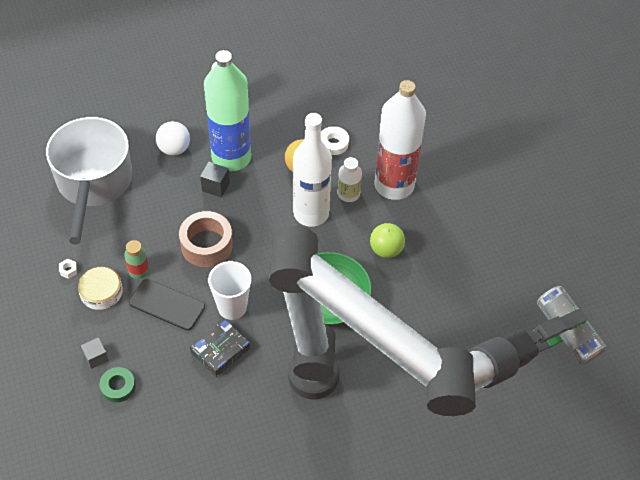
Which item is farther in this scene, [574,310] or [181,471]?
[181,471]

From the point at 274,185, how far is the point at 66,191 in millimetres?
442

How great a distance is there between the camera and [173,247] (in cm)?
214.7

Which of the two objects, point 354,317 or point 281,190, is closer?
point 354,317

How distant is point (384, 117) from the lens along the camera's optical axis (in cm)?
204.9

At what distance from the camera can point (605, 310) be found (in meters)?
2.083

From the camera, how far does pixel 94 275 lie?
2.063 metres

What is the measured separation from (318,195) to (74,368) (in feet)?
1.934

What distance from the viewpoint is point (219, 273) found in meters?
2.013

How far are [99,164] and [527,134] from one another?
3.153 ft

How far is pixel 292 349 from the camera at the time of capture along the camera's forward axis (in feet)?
6.621

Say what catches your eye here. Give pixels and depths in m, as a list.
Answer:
- pot (89, 159): 2.268 m

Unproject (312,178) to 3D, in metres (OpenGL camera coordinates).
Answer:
(-0.015, 0.122, -2.046)

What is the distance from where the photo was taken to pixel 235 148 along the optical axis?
2202mm

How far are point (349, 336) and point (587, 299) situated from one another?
495 mm

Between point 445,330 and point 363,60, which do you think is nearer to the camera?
point 445,330

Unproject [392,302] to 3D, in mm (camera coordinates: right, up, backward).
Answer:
(147, -126, -2083)

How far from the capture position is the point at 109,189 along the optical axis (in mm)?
2175
